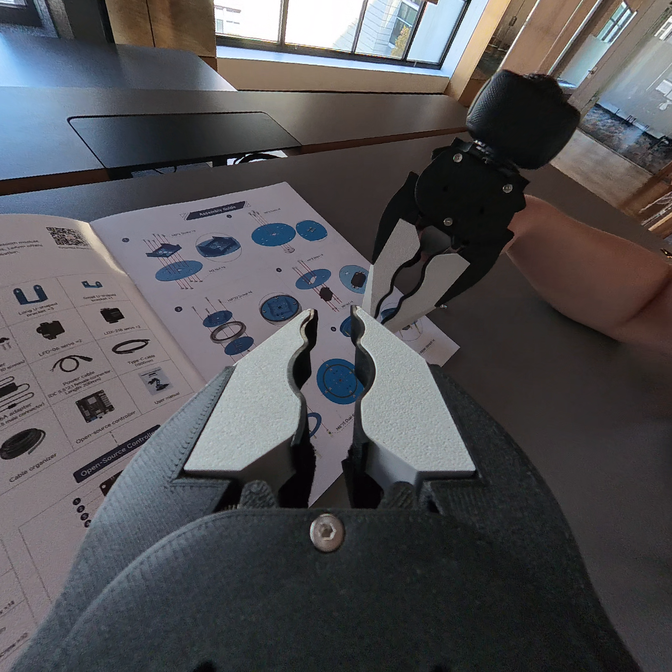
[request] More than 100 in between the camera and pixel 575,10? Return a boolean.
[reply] True
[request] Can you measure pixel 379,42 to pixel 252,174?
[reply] 5448 mm
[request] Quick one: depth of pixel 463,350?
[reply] 286 mm
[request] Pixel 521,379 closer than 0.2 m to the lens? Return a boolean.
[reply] False
